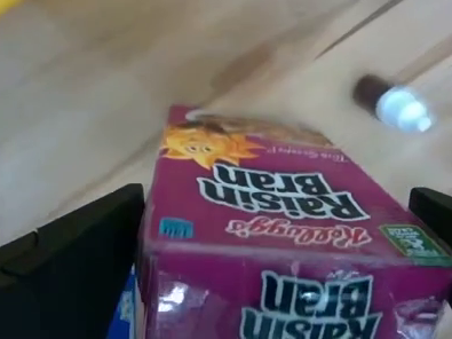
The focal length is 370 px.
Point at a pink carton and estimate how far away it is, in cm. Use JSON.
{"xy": [288, 254], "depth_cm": 7.2}
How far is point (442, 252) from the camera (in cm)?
8.0
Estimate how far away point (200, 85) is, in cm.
17.9
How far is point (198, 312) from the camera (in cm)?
7.2
